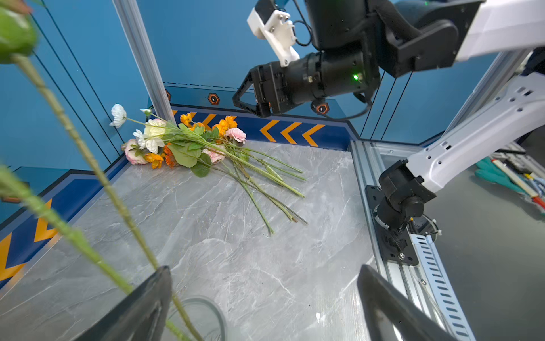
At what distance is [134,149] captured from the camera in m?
0.583

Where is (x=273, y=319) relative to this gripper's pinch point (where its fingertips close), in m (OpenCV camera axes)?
(0.014, 0.199, 0.241)

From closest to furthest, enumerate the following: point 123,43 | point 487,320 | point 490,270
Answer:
point 487,320 < point 490,270 < point 123,43

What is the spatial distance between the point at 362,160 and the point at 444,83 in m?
0.291

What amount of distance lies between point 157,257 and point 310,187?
405 mm

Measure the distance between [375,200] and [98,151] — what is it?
786 millimetres

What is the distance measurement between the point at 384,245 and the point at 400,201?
106 mm

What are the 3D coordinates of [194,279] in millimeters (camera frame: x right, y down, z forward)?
(-141, 209, 379)

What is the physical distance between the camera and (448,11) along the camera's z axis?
0.604 feet

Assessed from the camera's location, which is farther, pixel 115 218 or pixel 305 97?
pixel 115 218

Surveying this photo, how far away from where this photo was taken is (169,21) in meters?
0.577

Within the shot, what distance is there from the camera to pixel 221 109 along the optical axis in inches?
28.79

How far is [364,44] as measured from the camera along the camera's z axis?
206mm

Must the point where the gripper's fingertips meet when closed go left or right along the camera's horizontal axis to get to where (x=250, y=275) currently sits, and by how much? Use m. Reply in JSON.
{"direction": "left", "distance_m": 0.030}

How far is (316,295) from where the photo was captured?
0.361 m

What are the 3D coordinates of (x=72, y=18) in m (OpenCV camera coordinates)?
(-0.458, -0.330, 0.453)

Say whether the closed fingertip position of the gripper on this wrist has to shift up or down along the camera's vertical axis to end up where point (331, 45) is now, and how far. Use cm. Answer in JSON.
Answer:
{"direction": "up", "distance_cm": 17.8}

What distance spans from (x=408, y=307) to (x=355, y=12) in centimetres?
23.0

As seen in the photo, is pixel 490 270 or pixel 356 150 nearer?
pixel 490 270

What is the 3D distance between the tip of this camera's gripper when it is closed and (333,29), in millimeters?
226

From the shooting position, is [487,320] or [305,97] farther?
[487,320]

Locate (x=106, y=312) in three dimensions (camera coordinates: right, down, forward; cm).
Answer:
(-28.3, 24.3, 34.0)

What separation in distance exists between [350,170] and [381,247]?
234mm

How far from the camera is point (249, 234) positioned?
0.447 meters

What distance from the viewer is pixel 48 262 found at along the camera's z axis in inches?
15.80

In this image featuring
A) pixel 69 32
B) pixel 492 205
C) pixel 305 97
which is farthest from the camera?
pixel 492 205

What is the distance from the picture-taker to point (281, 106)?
276 millimetres
